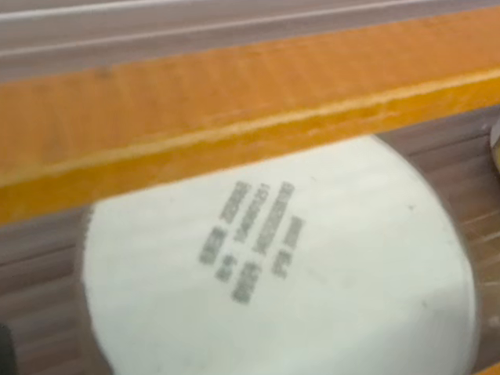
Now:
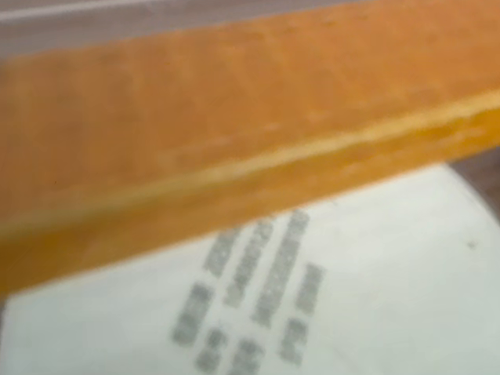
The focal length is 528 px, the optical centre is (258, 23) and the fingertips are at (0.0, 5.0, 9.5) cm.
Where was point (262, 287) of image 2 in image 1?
[260, 230]
